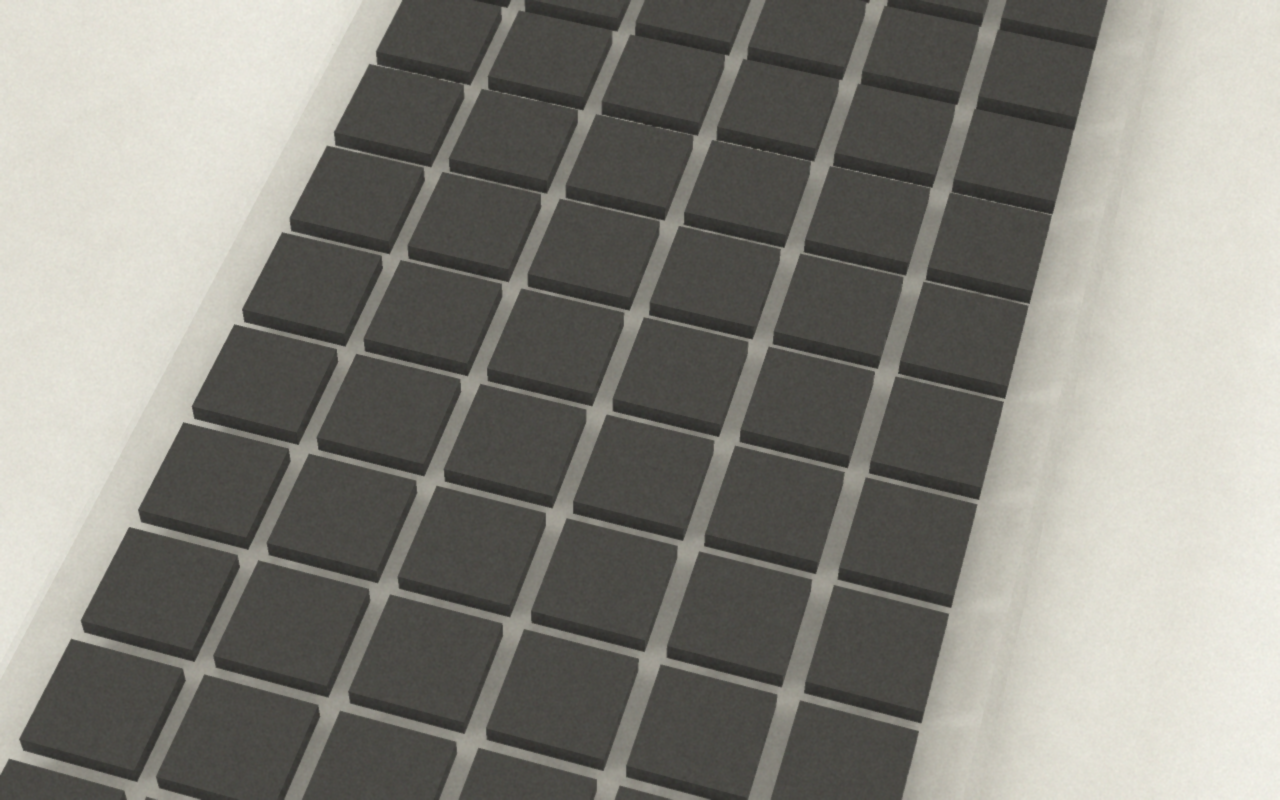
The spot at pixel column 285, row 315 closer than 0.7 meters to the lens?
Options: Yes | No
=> Yes
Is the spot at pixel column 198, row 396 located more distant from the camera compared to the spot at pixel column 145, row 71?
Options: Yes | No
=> No
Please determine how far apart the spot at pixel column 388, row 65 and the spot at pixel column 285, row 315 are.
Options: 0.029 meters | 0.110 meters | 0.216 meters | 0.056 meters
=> 0.056 meters
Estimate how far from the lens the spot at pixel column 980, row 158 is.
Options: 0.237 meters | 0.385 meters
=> 0.385 meters
